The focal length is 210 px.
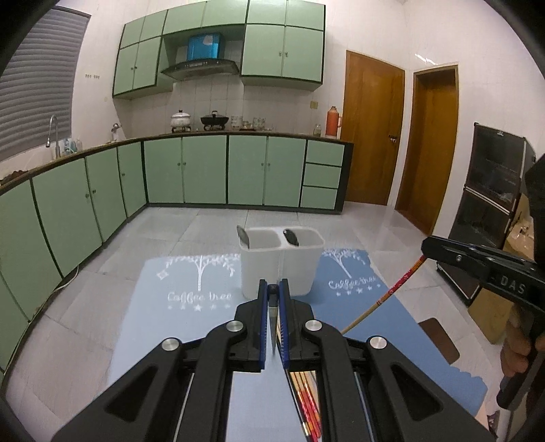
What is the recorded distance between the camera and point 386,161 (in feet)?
7.931

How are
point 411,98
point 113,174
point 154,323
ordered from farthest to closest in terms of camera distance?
point 411,98, point 113,174, point 154,323

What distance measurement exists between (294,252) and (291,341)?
0.281 m

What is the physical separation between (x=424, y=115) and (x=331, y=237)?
7.300 feet

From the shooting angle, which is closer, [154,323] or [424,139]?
[154,323]

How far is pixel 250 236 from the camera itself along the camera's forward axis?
15.18 inches

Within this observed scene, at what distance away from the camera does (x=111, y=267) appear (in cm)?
110.9

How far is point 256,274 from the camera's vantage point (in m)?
0.360

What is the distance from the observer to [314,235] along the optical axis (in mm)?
404

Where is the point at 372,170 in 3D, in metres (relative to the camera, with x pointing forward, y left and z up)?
(2.482, -1.342, 0.810)

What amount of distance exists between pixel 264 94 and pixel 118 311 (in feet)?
8.002

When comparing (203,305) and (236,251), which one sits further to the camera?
(236,251)

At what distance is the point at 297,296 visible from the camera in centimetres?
41.3

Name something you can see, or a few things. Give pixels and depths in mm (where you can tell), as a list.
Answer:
- white two-compartment holder (281, 262): 363 mm
- black chopstick (273, 323)

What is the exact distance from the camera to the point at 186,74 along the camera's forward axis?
1.644 meters

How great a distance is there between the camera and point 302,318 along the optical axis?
8.8 centimetres

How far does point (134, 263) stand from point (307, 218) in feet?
5.177

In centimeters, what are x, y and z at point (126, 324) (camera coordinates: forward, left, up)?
(28.7, 26.9, -17.3)
